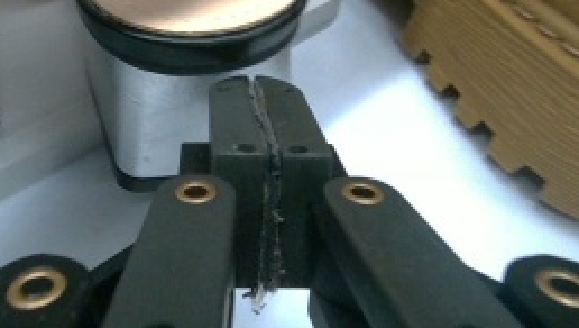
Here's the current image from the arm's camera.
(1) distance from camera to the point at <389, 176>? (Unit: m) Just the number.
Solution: 0.16
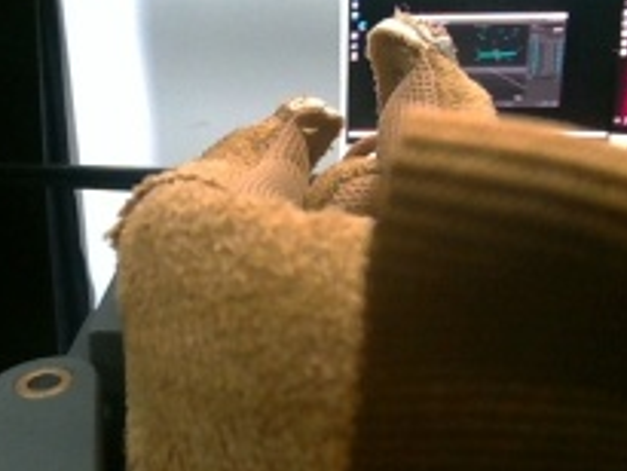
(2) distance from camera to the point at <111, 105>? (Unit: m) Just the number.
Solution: 1.56
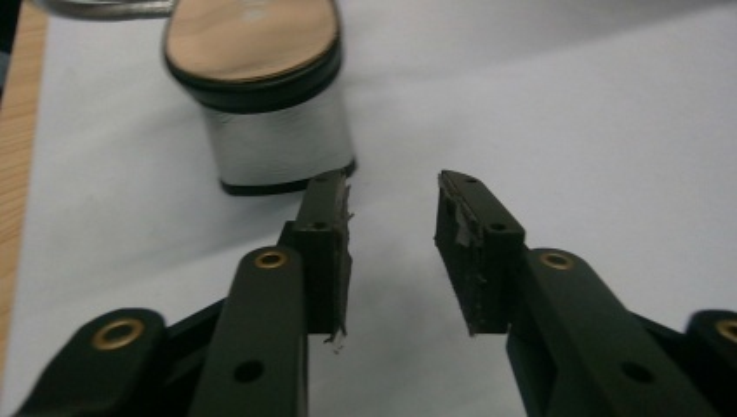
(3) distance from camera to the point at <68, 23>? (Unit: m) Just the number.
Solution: 0.20
